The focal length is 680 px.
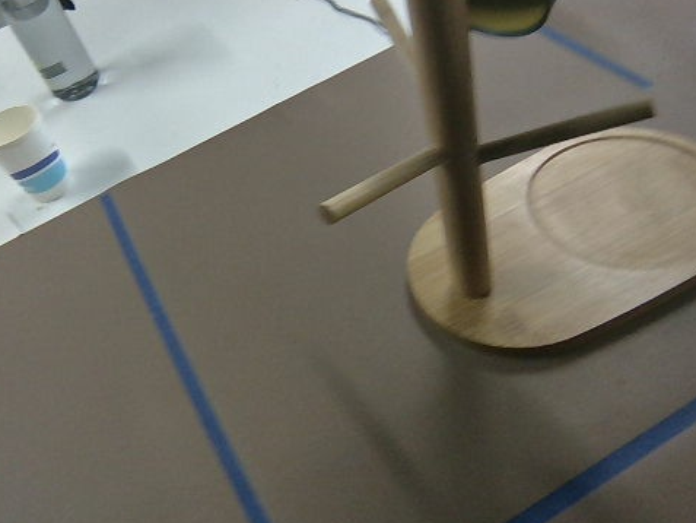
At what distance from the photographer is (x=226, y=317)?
451 millimetres

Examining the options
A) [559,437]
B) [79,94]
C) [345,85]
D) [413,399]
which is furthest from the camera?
[79,94]

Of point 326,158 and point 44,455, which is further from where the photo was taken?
point 326,158

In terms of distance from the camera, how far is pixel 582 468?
345 millimetres

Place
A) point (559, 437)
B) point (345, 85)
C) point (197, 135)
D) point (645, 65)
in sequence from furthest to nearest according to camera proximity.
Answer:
point (197, 135), point (345, 85), point (645, 65), point (559, 437)

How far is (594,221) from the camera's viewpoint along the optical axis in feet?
1.44

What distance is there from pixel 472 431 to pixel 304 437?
9.3 cm

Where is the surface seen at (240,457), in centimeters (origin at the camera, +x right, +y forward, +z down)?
(-6.1, 38.4, 11.1)

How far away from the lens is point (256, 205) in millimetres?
517

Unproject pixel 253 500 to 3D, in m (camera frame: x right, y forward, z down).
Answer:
(-0.051, 0.366, 0.129)

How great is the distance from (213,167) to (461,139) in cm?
29.1

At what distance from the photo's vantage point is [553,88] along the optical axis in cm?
53.7

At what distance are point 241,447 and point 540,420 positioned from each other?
0.17 meters

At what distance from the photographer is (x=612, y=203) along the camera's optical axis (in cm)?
44.5

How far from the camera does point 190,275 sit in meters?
0.48

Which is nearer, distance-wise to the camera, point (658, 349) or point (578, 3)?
point (658, 349)

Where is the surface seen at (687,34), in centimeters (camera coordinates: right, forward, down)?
(26.7, 54.7, -17.9)

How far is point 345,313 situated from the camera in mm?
435

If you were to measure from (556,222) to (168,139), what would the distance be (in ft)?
1.63

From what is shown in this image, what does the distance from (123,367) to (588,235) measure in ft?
1.02

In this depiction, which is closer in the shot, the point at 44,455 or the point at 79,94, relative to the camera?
the point at 44,455

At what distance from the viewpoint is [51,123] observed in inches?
33.71

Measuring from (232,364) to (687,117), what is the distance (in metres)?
0.36
